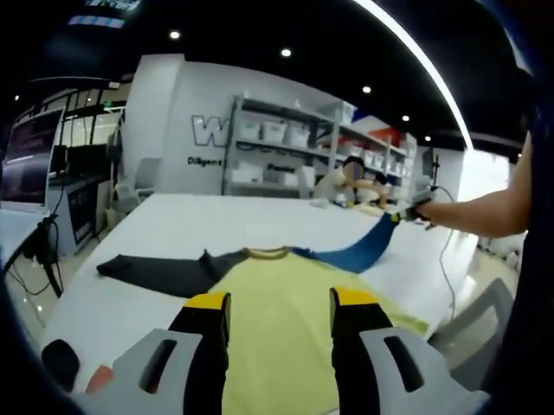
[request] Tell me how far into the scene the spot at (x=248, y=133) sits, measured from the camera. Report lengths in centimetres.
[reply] about 214.5 centimetres
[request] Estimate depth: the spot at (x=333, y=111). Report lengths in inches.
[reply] about 110.1 inches
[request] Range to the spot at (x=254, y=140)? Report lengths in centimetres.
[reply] about 210.3 centimetres
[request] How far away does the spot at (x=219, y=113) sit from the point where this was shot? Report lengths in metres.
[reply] about 2.395 metres
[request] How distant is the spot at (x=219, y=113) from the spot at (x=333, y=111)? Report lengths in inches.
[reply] about 74.6 inches
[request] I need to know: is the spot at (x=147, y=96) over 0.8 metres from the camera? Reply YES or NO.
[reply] YES
